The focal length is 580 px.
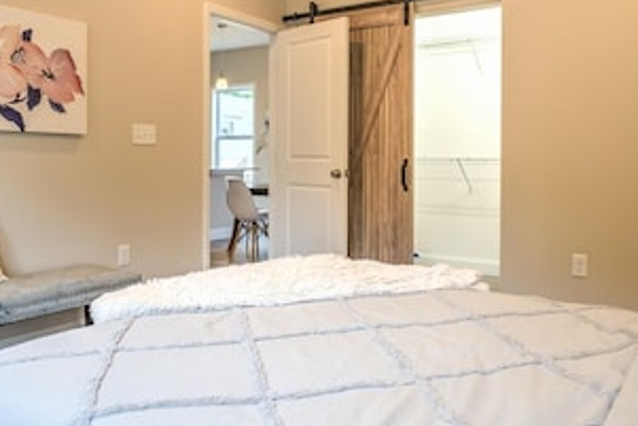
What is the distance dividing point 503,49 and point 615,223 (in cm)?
118

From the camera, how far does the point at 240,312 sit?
164 cm

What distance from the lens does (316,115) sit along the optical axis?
4.33 meters

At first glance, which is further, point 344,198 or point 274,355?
point 344,198

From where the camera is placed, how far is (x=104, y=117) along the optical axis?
345 centimetres

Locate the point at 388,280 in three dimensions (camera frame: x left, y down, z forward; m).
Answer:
(-0.25, 0.23, 2.01)

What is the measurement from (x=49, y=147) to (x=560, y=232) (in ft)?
9.39

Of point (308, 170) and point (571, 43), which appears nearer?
point (571, 43)

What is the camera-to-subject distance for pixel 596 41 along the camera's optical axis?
302 cm

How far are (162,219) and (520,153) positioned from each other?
2.28 metres

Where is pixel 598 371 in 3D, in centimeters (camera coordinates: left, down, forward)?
(-58, 32, 117)

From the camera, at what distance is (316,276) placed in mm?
2049

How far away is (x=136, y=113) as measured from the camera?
11.9 feet

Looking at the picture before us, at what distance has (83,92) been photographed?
10.8 ft

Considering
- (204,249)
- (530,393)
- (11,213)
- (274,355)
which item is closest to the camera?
(530,393)

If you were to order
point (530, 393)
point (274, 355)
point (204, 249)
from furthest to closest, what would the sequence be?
point (204, 249) > point (274, 355) > point (530, 393)

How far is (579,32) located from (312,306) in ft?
7.77

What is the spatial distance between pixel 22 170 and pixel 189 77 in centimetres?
126

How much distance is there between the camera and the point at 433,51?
19.6ft

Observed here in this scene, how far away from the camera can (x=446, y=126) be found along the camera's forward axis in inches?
236

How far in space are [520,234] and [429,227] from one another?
270 centimetres

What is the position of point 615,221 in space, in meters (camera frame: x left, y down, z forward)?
(-1.60, 0.04, 3.03)
